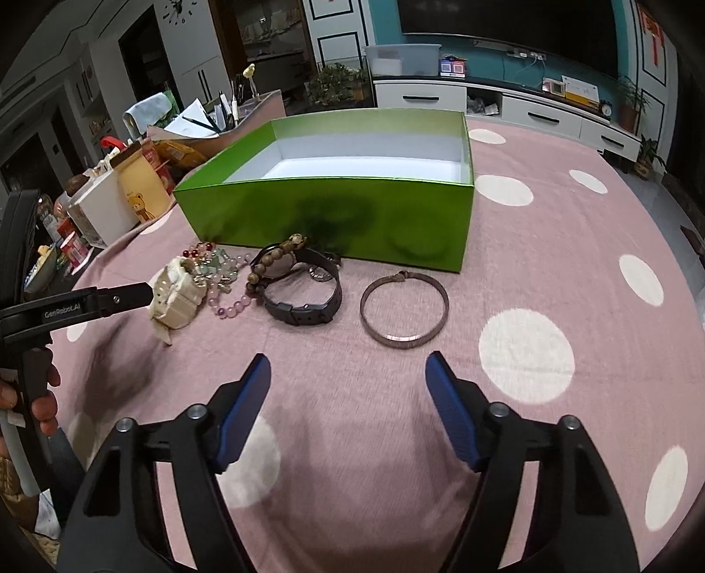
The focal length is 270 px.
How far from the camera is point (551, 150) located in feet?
1.087

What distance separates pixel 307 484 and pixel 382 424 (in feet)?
0.176

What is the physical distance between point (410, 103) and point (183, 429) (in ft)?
6.303

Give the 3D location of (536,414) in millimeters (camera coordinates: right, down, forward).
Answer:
(109, 75, 116)

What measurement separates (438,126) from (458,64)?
164.7cm

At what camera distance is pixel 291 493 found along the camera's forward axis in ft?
0.369

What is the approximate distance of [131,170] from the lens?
0.296 m

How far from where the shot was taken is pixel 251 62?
2068mm

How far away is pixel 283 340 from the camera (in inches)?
7.07

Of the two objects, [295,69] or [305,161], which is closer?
[305,161]

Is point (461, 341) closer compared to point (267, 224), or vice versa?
point (461, 341)

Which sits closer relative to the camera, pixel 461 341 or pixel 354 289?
pixel 461 341

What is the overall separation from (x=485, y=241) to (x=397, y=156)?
19.1cm

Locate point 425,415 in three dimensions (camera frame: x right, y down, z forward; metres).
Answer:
(0.042, 0.071, 0.133)

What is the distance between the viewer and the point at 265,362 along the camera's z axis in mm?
111

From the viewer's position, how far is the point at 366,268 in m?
0.212

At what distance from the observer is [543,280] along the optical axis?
0.573ft
